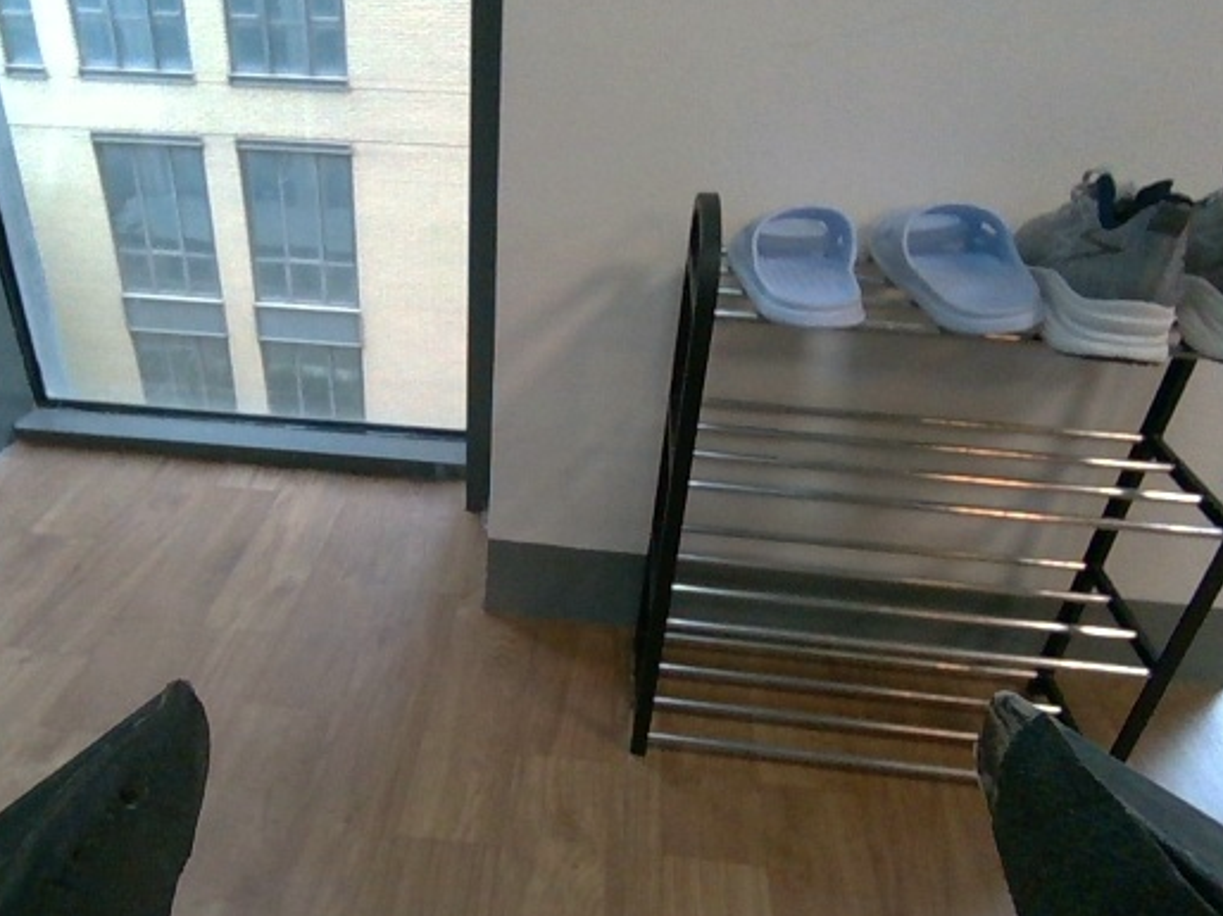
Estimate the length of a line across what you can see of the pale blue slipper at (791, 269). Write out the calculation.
Physical span ≈ 11.2 cm
Opposite edges: (735, 275), (853, 264)
Apparent span = √((853 - 735)² + (275 - 264)²) = 119 px
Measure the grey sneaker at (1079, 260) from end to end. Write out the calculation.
Physical span ≈ 13.1 cm
Opposite edges: (1021, 252), (1182, 274)
Apparent span = √((1182 - 1021)² + (274 - 252)²) = 162 px
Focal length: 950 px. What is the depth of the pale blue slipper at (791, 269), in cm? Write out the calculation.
Distance = focal length × physical span / apparent span = 950 × 11.2 / 119 = 89.4 cm
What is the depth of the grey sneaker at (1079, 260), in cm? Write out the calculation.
Distance = focal length × physical span / apparent span = 950 × 13.1 / 162 = 76.8 cm
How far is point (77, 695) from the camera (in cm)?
110.6
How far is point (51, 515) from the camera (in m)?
1.431
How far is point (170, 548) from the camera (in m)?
1.363
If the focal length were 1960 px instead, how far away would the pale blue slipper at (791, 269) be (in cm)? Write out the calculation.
Distance = focal length × physical span / apparent span = 1960 × 11.2 / 119 = 184.5 cm
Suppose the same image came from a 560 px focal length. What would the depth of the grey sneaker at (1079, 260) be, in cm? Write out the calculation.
Distance = focal length × physical span / apparent span = 560 × 13.1 / 162 = 45.3 cm
